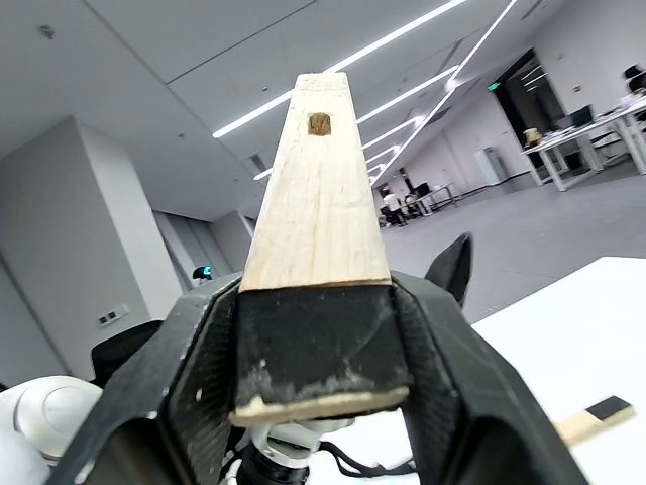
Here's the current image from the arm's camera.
> Could you estimate how far point (286, 365) is from the camera?
6.7 centimeters
> Could you estimate how far point (549, 454) is from the camera?
4.3 centimeters
> Could you estimate how far point (302, 315) is from the camera?
7.2 centimeters
> Could you estimate how far point (255, 353) is from the camera?
6.9 centimeters
